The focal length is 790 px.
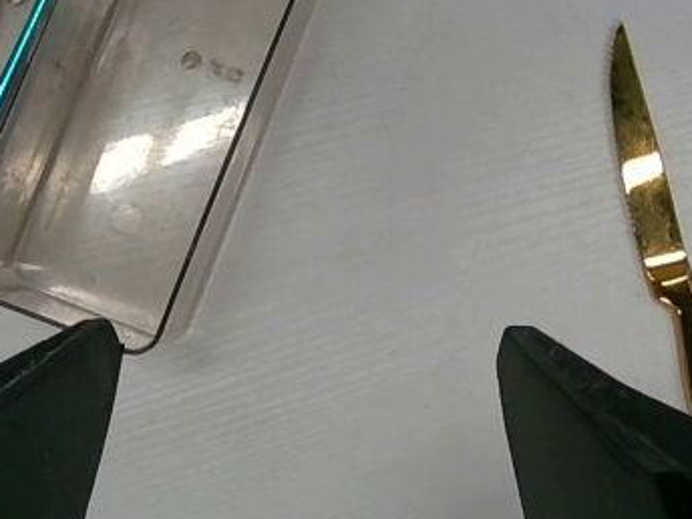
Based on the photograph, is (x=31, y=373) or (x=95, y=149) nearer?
(x=31, y=373)

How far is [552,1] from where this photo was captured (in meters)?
0.335

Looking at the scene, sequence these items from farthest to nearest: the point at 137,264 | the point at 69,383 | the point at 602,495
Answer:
the point at 137,264
the point at 69,383
the point at 602,495

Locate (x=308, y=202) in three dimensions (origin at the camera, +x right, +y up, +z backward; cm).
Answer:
(-1.6, 2.4, -32.7)

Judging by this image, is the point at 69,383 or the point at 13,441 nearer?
the point at 13,441

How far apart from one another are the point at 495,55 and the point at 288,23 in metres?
0.088

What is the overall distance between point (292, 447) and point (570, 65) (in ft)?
0.650

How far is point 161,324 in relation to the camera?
1.047 feet

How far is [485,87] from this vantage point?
33.2cm

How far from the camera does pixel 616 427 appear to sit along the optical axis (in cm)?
9.3

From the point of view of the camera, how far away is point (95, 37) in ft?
1.062

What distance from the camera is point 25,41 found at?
31.8 centimetres

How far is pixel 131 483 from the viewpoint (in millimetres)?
320

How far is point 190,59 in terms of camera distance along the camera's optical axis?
0.326m

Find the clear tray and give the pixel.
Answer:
(286,19)

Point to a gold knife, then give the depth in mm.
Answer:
(656,218), 331 mm

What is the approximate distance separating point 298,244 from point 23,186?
11.6 cm

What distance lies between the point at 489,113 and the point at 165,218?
142mm

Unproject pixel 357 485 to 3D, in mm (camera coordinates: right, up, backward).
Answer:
(4, -93, -324)
